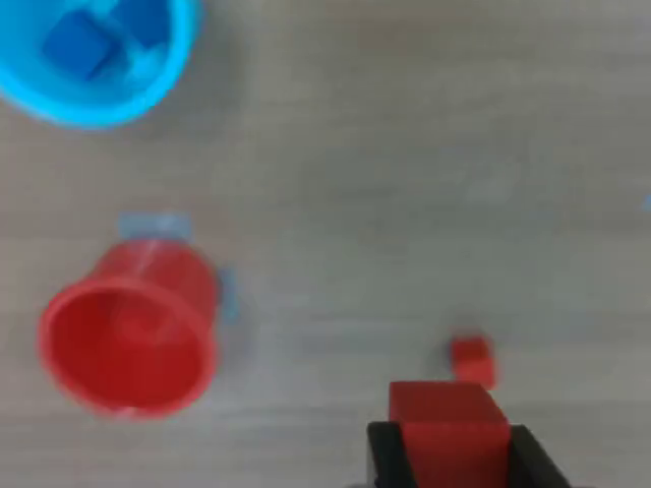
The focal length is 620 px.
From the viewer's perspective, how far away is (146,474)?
1.573 ft

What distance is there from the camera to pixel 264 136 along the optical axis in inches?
14.20

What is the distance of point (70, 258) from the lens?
1.299 feet

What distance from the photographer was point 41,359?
43.1 cm

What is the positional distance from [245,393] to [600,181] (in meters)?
0.273

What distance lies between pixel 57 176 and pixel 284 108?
0.464 feet

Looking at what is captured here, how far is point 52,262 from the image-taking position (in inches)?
15.65

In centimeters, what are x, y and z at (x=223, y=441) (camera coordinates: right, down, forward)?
(-7.5, 14.6, 46.5)

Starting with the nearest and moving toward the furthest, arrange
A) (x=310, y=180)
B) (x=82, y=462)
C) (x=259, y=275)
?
(x=310, y=180)
(x=259, y=275)
(x=82, y=462)

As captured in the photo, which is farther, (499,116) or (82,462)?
(82,462)

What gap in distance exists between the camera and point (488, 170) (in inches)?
14.58

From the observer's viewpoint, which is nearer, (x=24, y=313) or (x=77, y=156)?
(x=77, y=156)

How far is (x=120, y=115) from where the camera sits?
0.282 meters

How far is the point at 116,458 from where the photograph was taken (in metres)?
0.472

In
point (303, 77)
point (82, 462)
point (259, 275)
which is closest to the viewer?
point (303, 77)

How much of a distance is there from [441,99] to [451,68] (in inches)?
0.67

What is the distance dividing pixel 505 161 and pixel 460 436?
9.99 inches

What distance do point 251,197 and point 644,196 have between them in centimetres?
23.7

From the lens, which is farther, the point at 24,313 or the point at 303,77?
the point at 24,313

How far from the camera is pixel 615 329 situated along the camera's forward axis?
0.421 m

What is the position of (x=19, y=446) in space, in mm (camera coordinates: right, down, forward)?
(-226, 149, 467)

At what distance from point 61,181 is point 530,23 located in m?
0.280

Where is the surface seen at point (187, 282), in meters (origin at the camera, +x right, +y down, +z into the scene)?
(-0.074, 0.020, 0.339)
